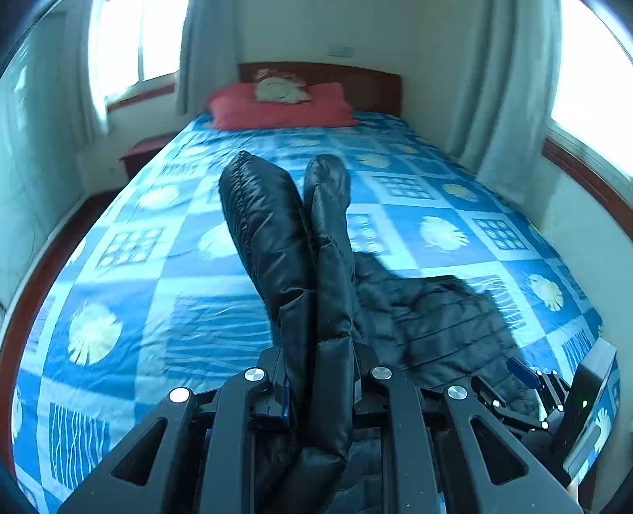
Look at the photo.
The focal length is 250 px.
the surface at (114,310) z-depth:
32.4 centimeters
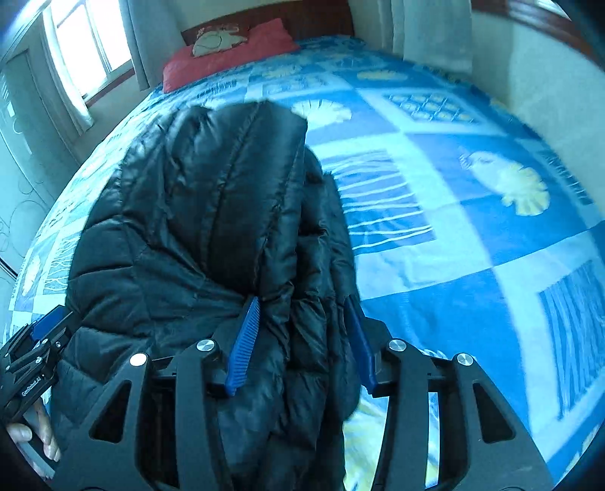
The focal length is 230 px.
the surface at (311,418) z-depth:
10.3 centimeters
